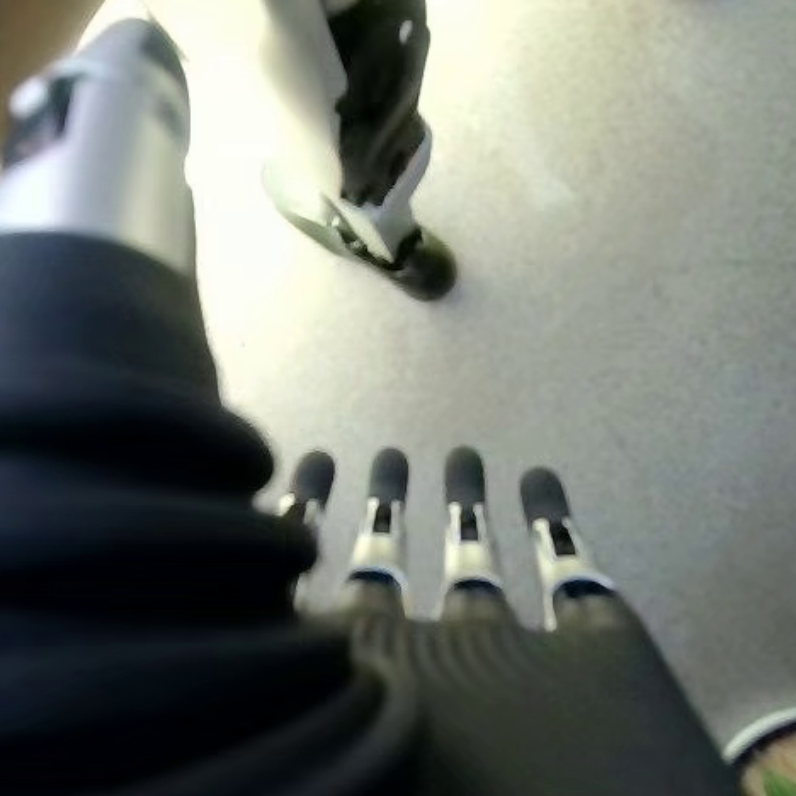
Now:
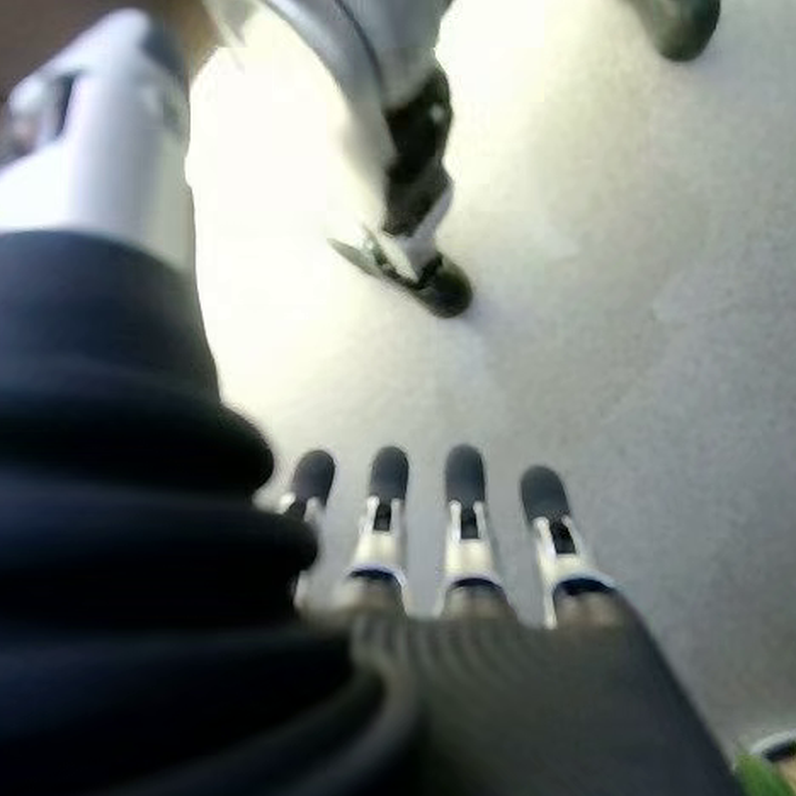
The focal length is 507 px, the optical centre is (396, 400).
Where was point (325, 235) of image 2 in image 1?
[280, 207]
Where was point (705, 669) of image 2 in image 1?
[702, 657]
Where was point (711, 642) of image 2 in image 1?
[709, 630]
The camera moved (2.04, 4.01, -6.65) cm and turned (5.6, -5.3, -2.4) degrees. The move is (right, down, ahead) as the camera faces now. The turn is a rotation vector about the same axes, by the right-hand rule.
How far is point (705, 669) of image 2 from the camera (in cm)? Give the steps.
Match in image 1: (702, 657)
Lens distortion: small
Corrected for the turn = (702, 657) rotated by (-5.6, 5.3, 2.4) degrees = (778, 758)
Parallax in y = 758 − 669 = 89 px
Pixels from centre = 758 − 400 = 358 px
Depth = (focal length × move down − pixels from centre × move ahead) ÷ parallax = (507 × 4.01 − 358 × (-6.65)) ÷ 89 = (2033.07 − (-2380.7)) ÷ 89 = 4413.77 ÷ 89 = 49.6 cm
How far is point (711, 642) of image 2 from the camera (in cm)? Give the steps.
Match in image 1: (709, 630)
Lens distortion: small
Corrected for the turn = (709, 630) rotated by (-5.6, 5.3, 2.4) degrees = (786, 727)
Parallax in y = 727 − 642 = 85 px
Pixels from centre = 727 − 400 = 327 px
Depth = (focal length × move down − pixels from centre × move ahead) ÷ parallax = (507 × 4.01 − 327 × (-6.65)) ÷ 85 = (2033.07 − (-2174.55)) ÷ 85 = 4207.62 ÷ 85 = 49.5 cm
